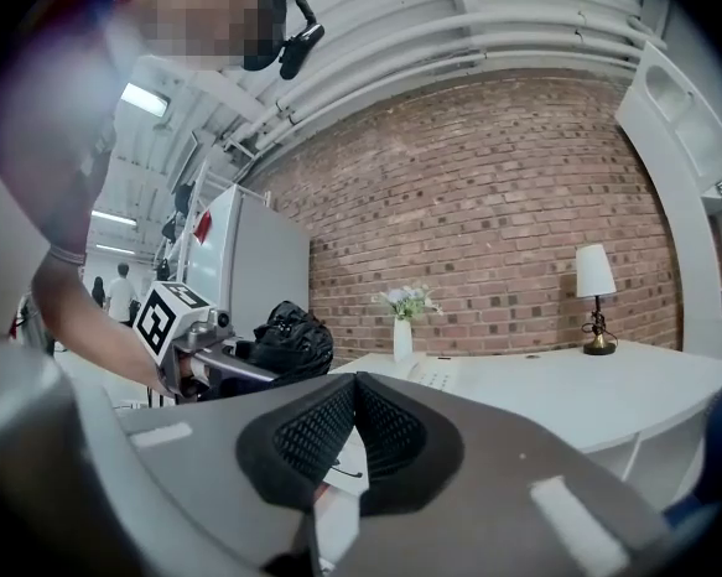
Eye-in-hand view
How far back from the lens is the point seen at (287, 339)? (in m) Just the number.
0.162

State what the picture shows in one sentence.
A fisheye view over a gripper shows a white desk with a lamp and a flower vase against a brick wall, with a person holding a marked device on the left.

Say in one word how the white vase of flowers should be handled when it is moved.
Gently

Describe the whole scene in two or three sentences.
A room with a brick wall has a white desk holding a vase of flowers and a lamp with a white shade. A black bag sits to the left of the desk near a tall light-colored cabinet or fridge, and a person on the left is holding a device with a black-and-white marker on it. Gripper jaws fill the foreground, and other people stand in the background under bright ceiling lights.

